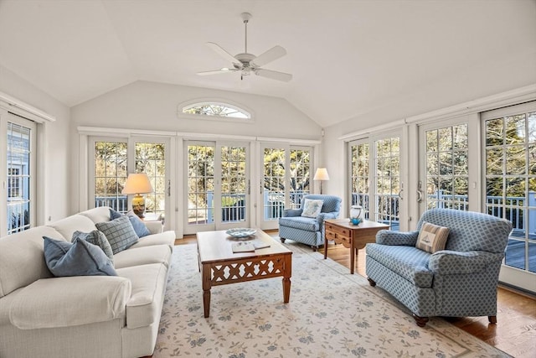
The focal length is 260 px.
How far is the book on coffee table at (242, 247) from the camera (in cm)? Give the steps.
Edge pixels: (231, 248), (254, 246)
Physical size ≈ 23.1 cm
Apparent size = √((254 - 231)² + (248 - 246)²) = 23 px
Depth = focal length · physical size / apparent size = 260 · 23.1 / 23 = 261.1 cm
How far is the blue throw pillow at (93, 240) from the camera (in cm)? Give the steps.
Edge pixels: (72, 234), (113, 254)
Physical size ≈ 37.4 cm
Apparent size = √((113 - 72)² + (254 - 234)²) = 46 px
Depth = focal length · physical size / apparent size = 260 · 37.4 / 46 = 211.4 cm
